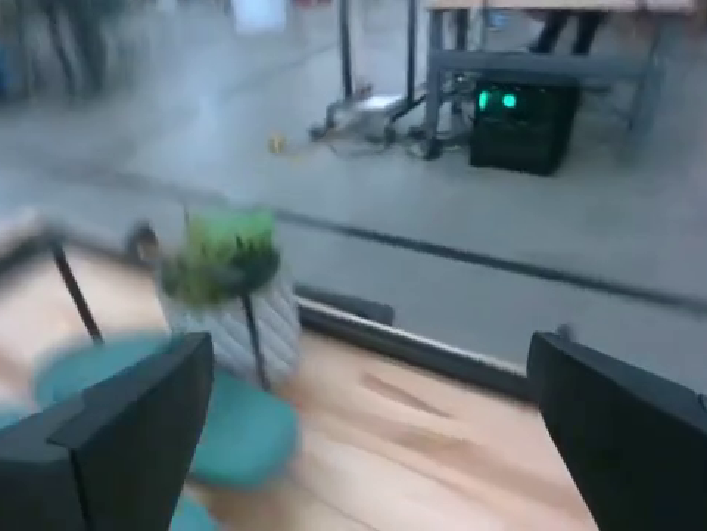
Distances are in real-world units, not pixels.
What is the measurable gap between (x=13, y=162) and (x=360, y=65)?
283.9 centimetres

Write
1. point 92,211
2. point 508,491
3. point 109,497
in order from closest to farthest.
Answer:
point 109,497 < point 508,491 < point 92,211

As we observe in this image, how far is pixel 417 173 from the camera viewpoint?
288.3cm

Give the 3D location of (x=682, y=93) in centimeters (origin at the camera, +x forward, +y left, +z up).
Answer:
(364.8, -242.1, 126.6)

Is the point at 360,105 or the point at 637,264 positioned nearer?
the point at 637,264

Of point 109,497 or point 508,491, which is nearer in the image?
point 109,497

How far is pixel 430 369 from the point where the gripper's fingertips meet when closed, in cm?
42.5

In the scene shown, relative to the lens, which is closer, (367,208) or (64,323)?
(64,323)

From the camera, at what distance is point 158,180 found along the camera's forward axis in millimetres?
3021

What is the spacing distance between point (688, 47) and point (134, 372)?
5584 mm

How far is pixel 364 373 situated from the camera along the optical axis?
518mm

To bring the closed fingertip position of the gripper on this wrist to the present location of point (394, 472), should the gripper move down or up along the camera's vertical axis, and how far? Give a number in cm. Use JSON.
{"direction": "down", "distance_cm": 16.4}

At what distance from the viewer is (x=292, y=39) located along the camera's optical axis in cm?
537.8

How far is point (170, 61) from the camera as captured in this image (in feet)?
16.760

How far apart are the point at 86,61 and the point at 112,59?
0.277 m

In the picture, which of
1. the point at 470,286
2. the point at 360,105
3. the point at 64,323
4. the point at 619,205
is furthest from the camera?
the point at 360,105

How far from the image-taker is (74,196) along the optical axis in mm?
2930

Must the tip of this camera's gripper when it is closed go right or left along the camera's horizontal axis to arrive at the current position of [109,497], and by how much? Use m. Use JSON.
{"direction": "left", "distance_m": 0.038}

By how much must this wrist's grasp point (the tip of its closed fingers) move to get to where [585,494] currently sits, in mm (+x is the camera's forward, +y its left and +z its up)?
(-19, -38, -23)

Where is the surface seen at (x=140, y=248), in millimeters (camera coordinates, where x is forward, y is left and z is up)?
(698, 318, 25)

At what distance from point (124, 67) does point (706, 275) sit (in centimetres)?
528.7

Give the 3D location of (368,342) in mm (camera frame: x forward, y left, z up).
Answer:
(544, -17, -87)

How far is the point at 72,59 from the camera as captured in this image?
15.033 ft

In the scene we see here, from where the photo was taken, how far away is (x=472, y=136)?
9.415 feet

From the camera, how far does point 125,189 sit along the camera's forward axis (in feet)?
9.749

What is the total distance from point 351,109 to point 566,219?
185.7 cm

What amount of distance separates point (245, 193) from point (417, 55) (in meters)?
1.714
